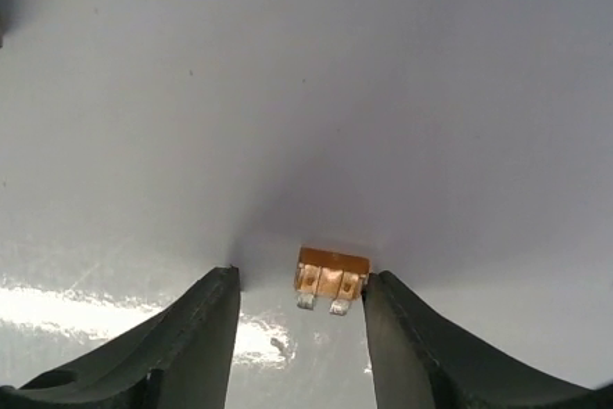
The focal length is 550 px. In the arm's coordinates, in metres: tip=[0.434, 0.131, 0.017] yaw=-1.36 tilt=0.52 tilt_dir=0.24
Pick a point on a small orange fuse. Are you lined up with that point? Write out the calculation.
Small orange fuse: at (330, 275)
Spot straight below the gripper: (291, 281)
Error right in the picture ≈ 0.010 m
Error up in the picture ≈ 0.003 m
Picture right, in the arm's axes = (cos(yaw), sin(yaw)) = (cos(-1.36), sin(-1.36)) = (0.209, -0.978)
Picture up, in the arm's axes = (-sin(yaw), cos(yaw)) = (0.978, 0.209)
Move = error right · picture right + error up · picture up = 0.010 · (0.209, -0.978) + 0.003 · (0.978, 0.209) = (0.005, -0.009) m
Target = tip + move = (0.434, 0.131) + (0.005, -0.009) = (0.439, 0.122) m
Length of the move = √(0.005² + (-0.009)²) = 0.010 m
Lined up (within 0.02 m)? 0.010 < 0.02, so yes
